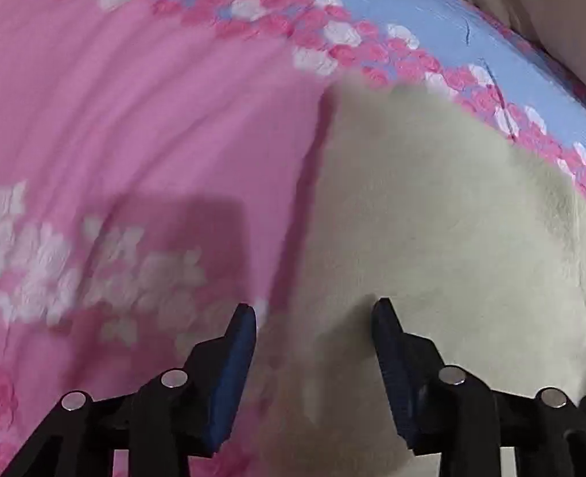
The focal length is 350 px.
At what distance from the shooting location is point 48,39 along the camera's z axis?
20.4 cm

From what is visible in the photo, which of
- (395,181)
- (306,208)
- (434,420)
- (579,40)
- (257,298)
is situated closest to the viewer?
(434,420)

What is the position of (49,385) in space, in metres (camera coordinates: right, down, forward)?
(-0.125, 0.076, 0.138)

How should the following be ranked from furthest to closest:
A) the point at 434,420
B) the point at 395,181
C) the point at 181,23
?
the point at 181,23
the point at 395,181
the point at 434,420

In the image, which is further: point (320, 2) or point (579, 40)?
point (579, 40)

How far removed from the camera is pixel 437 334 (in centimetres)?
13.5

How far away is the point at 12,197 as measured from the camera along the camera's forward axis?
163 mm

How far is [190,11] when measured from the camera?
249 mm

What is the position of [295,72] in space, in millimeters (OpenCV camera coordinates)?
(1, -127, 251)

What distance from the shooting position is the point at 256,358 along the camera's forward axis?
0.18 m

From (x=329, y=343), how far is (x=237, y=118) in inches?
6.14

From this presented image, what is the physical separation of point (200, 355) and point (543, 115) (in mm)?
469

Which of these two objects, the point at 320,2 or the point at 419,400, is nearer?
the point at 419,400

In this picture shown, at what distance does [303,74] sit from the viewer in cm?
25.3

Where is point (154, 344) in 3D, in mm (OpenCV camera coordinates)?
(-70, 54, 163)

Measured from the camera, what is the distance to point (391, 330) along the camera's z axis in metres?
0.10

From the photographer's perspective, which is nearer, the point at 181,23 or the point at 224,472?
the point at 224,472

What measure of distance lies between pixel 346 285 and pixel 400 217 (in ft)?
0.14

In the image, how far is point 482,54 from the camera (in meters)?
0.35

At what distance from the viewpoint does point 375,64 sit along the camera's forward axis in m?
0.28

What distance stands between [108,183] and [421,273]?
0.17m

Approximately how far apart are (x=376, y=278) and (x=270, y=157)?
0.362 ft

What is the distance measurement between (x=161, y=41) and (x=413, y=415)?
281mm
